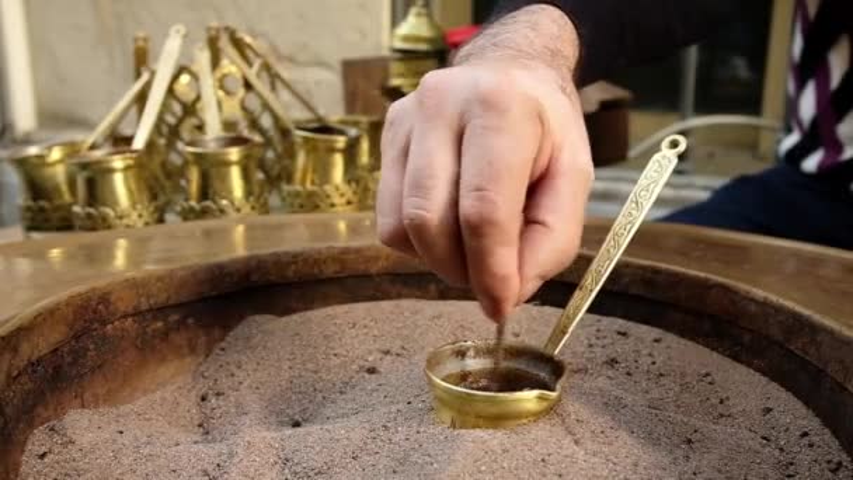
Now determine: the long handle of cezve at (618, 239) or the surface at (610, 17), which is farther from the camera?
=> The surface at (610, 17) is deeper.
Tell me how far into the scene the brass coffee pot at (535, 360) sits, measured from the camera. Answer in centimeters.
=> Roughly 68.6 cm.
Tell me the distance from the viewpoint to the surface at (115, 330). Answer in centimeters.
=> I'd estimate 72.9 cm.
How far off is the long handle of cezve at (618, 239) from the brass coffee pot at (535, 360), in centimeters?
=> Close to 7.0 cm.
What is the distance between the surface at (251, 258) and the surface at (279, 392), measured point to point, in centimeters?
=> roughly 8.6 cm
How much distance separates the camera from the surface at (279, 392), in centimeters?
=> The depth is 74.2 cm.
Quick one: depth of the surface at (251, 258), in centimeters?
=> Somewhere near 79.0 cm.
